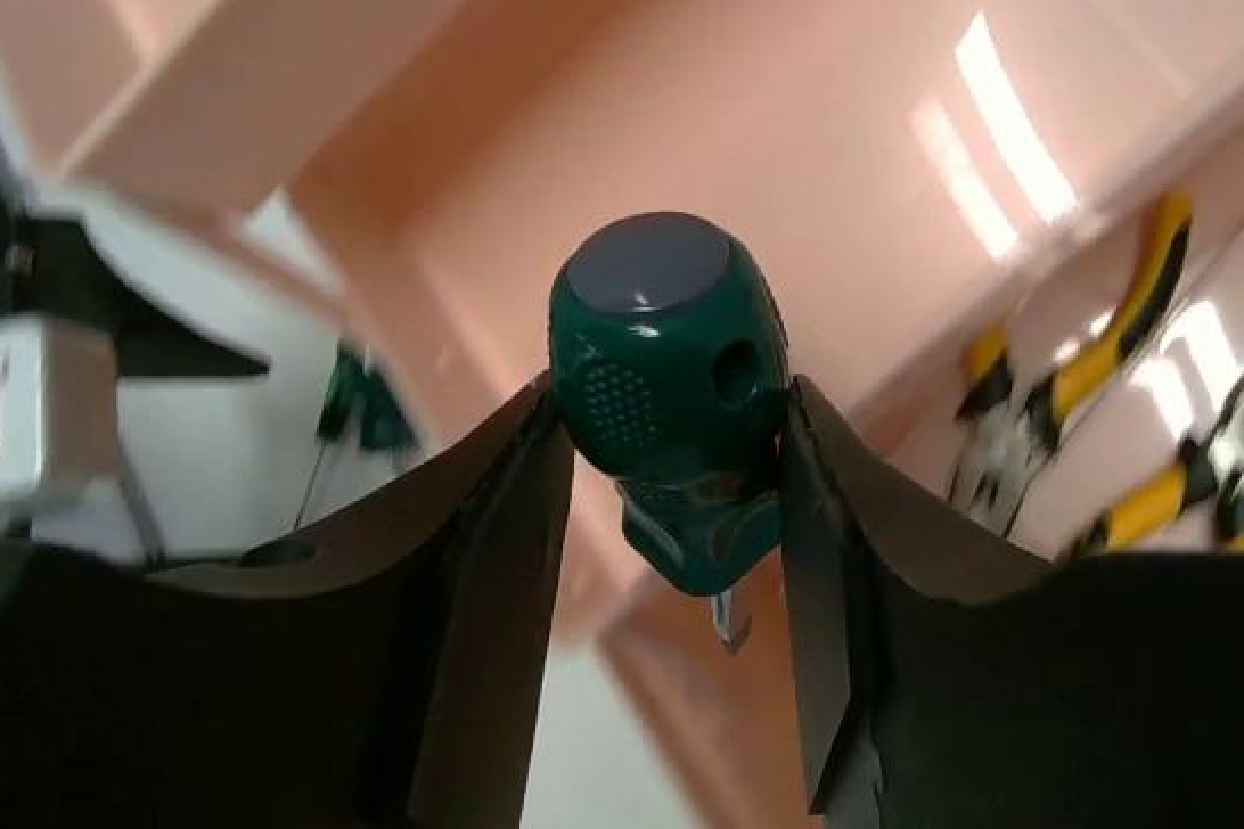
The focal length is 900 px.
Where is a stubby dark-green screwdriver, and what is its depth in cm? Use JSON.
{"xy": [673, 363], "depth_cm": 11.6}
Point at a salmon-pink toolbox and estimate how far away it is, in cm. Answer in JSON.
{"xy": [784, 35], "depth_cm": 23.3}
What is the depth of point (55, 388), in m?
0.20
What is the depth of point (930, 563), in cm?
7.4
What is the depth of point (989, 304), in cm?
19.6
